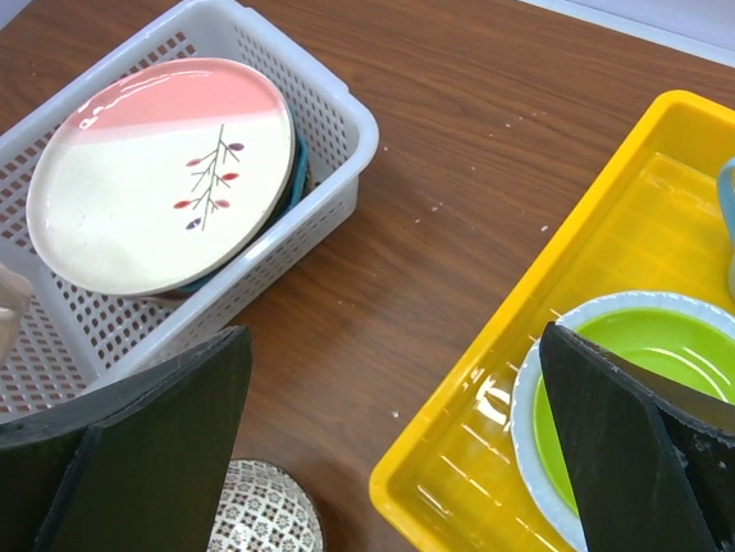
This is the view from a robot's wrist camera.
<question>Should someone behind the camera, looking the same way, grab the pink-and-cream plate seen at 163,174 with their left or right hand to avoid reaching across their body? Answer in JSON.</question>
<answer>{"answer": "left"}</answer>
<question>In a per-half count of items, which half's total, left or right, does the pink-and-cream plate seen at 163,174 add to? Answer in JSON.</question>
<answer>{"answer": "left"}</answer>
